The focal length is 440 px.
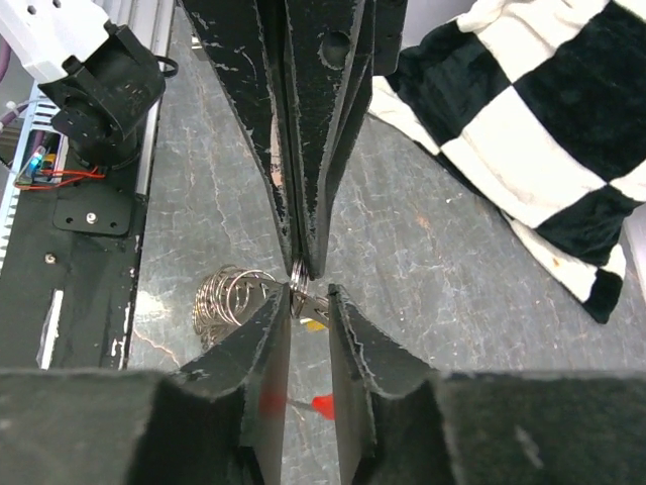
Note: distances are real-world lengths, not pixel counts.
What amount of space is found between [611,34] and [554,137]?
0.111m

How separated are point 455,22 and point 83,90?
1.478 ft

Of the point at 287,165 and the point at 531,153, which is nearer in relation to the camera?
the point at 287,165

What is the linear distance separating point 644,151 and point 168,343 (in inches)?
21.32

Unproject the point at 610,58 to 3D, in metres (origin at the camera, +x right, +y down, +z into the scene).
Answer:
(0.293, -0.188, 0.449)

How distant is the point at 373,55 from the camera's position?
157 millimetres

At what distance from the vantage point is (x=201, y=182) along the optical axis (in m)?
0.484

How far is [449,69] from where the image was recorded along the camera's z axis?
571 mm

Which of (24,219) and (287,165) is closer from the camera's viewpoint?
(287,165)

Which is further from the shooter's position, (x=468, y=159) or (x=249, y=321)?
(x=468, y=159)

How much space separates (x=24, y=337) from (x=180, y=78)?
0.330 meters

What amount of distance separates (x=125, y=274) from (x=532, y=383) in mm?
443

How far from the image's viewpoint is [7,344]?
369 mm

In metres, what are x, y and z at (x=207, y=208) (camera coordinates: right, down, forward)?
(-0.127, -0.037, 0.476)

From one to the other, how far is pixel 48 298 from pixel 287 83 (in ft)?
1.236

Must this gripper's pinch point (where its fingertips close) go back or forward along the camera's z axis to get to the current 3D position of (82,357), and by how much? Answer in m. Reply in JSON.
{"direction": "forward", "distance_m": 0.237}

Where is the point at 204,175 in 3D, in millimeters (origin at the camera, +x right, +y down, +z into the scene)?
(-134, -76, 489)

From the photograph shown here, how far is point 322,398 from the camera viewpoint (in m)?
0.442

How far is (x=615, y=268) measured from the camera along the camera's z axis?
2.072ft

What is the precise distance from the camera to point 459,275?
555mm

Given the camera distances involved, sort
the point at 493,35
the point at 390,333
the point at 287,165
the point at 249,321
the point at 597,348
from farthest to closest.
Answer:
the point at 597,348
the point at 493,35
the point at 390,333
the point at 287,165
the point at 249,321

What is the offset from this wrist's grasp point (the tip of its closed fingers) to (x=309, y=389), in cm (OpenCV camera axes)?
(-0.9, 13.3, 29.5)

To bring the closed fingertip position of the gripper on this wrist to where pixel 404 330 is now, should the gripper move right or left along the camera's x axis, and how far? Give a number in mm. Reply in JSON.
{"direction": "right", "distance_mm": 98}

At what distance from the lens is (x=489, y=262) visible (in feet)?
1.895

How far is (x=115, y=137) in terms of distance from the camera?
36.0cm

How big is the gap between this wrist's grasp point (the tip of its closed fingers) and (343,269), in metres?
0.357

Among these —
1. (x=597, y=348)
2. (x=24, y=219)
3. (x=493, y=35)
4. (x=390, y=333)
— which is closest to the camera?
(x=24, y=219)
